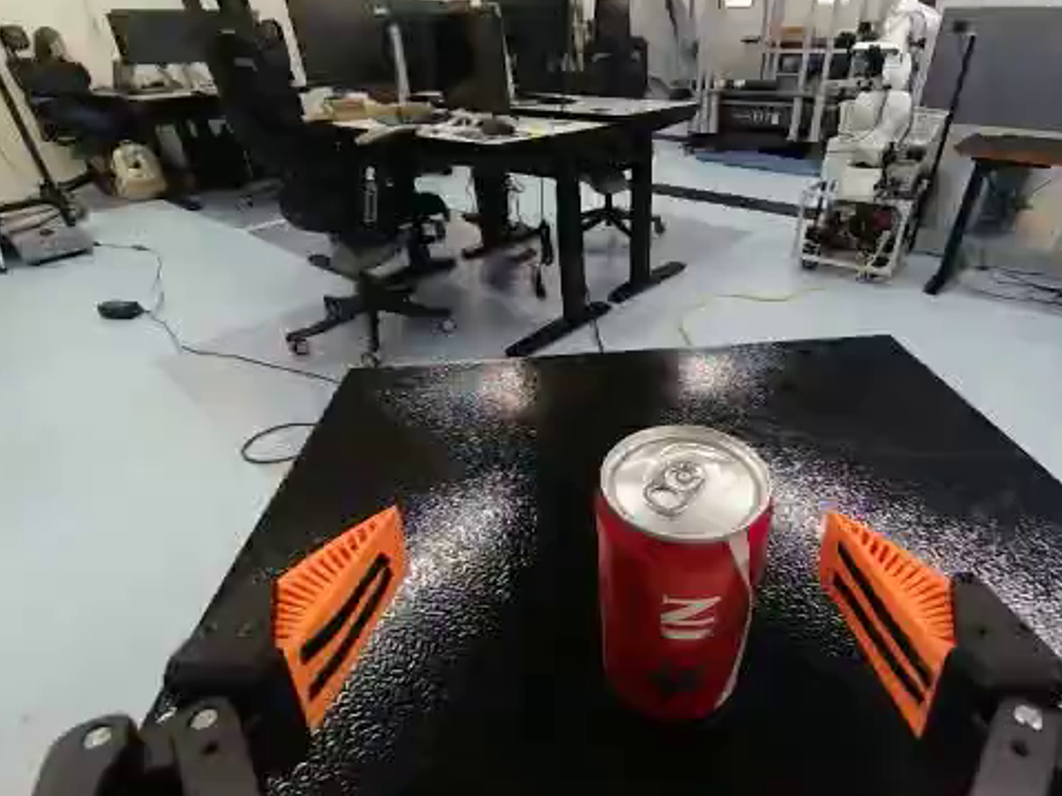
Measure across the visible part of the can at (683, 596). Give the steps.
True size ≈ 11.3 cm
Endpoints: (683, 426), (683, 717)
Size in pixels = 717 − 426 = 291 px
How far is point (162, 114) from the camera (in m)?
3.87
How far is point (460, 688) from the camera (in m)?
0.22
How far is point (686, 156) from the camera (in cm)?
520.8
